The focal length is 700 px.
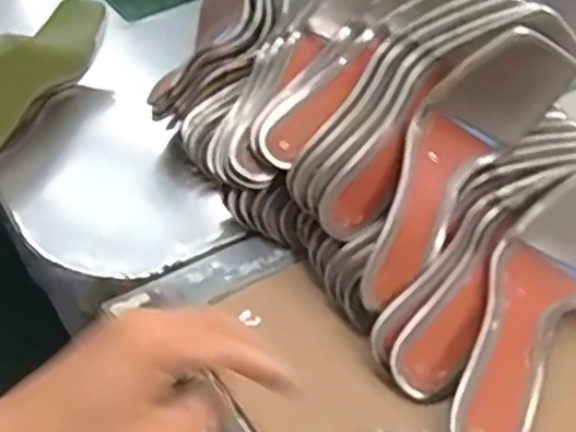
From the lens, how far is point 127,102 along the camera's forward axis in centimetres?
89.0

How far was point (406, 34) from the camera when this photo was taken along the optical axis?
0.574 m

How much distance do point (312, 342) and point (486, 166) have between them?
0.189 metres

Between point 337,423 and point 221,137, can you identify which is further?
point 221,137

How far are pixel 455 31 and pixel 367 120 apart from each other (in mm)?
98

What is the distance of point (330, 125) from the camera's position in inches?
21.44

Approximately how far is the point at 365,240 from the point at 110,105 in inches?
18.83

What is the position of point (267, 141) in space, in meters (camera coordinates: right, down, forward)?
(-0.019, -0.059, 0.554)

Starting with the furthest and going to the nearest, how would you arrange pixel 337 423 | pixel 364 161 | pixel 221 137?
pixel 221 137
pixel 364 161
pixel 337 423

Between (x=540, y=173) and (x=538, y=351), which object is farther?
(x=540, y=173)

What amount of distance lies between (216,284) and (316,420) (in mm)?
133

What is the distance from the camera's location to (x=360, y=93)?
0.557 meters

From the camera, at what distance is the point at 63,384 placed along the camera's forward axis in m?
0.306

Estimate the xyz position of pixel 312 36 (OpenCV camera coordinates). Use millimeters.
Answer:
(18, -160, 631)

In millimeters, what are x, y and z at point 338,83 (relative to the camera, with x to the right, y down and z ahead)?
(36, -105, 570)

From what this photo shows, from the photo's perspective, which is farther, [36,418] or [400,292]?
[400,292]

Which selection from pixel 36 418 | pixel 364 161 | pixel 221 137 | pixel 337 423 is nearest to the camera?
pixel 36 418

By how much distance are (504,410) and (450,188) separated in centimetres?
15.9

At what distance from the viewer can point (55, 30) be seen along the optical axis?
2.406 feet

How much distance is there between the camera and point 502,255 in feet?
1.726

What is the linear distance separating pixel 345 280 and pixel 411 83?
0.521 ft

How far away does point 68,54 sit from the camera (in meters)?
0.699

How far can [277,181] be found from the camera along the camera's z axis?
56.5 cm
